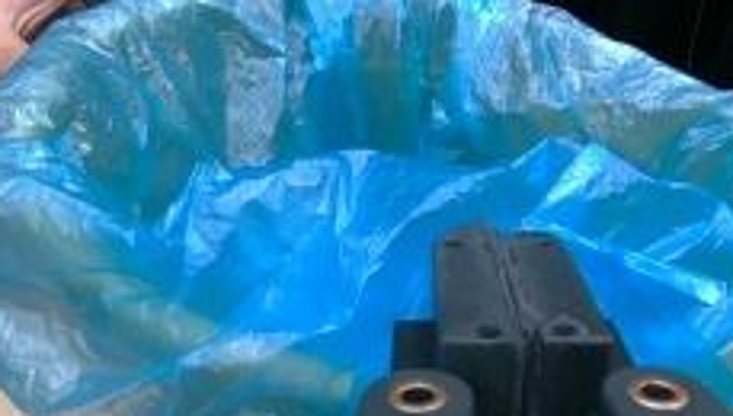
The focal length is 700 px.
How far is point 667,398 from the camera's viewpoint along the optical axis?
6.8 cm

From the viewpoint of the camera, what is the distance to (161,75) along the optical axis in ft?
0.67

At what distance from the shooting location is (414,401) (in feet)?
0.23

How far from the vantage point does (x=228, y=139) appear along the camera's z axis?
21.5 cm

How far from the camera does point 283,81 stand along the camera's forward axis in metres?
0.22

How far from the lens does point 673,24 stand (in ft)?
5.31

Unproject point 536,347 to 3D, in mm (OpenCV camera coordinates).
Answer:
(19, 16, 76)

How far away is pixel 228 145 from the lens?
0.21 metres

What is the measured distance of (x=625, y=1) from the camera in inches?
61.69

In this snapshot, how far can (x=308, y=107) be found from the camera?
8.93 inches

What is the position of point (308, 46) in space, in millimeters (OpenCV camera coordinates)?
(-18, -52, 227)
